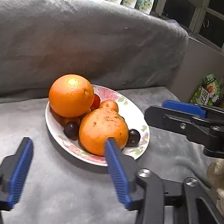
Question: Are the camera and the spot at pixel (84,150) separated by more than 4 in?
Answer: yes

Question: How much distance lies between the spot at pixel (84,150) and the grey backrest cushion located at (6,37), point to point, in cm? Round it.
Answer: Looks like 20 cm.

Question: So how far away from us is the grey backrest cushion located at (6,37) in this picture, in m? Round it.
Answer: Somewhere near 0.18 m.

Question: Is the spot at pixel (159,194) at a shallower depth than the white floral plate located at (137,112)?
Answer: yes

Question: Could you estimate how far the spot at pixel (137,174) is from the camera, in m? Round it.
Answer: Somewhere near 0.08 m.

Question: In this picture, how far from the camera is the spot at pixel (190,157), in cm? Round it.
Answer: The depth is 32 cm.

